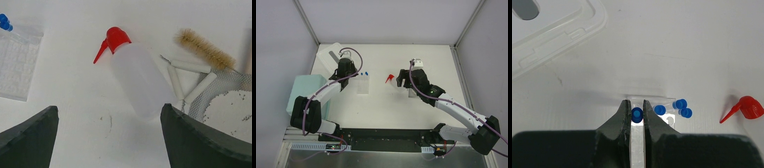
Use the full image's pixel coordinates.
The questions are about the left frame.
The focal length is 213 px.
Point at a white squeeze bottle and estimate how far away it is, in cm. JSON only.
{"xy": [139, 76], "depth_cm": 29.0}
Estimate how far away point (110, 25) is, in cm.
37.0
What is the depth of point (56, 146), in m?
0.353
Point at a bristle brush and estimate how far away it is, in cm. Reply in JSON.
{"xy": [204, 49], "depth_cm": 30.4}
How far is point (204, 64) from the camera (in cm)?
31.1
